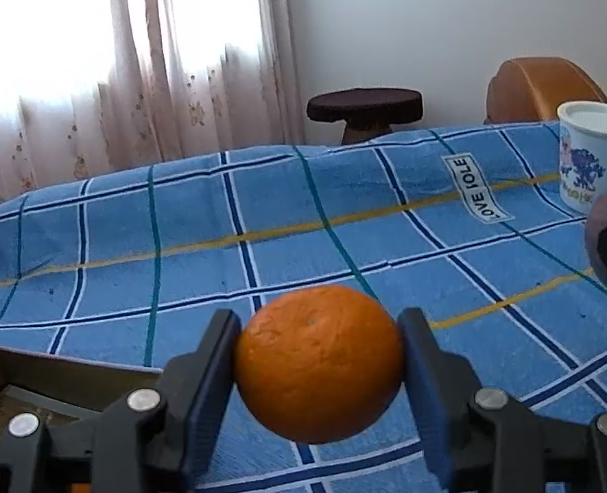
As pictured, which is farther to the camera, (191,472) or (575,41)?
(575,41)

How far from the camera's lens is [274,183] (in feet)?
1.287

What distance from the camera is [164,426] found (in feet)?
0.252

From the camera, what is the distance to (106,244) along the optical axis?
1.209 ft

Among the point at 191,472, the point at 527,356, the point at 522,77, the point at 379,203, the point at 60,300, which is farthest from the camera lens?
the point at 522,77

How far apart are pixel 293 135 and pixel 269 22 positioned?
687 millimetres

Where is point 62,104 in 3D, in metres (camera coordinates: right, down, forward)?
(-0.727, -0.408, 1.054)

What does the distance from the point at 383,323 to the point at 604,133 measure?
13.11 inches

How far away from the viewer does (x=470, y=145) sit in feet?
1.349

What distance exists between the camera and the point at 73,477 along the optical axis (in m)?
0.068

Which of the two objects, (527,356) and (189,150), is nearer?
(527,356)

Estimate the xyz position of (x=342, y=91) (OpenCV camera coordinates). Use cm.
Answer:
(22.1, -88.4, 227.6)

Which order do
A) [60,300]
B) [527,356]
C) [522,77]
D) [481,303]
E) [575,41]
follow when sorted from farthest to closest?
[575,41] > [522,77] > [60,300] > [481,303] > [527,356]

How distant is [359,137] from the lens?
2.053 meters

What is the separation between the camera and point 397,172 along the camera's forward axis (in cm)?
39.4

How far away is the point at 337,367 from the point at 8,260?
0.410 metres

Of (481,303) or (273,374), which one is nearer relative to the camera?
(273,374)

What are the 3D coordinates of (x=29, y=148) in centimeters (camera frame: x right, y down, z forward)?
(-78.5, -26.2, 98.9)

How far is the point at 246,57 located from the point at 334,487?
6.903ft

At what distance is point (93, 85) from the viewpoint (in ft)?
3.804

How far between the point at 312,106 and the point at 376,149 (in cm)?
171.3

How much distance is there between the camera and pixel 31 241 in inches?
14.33

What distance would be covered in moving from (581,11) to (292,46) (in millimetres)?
1762
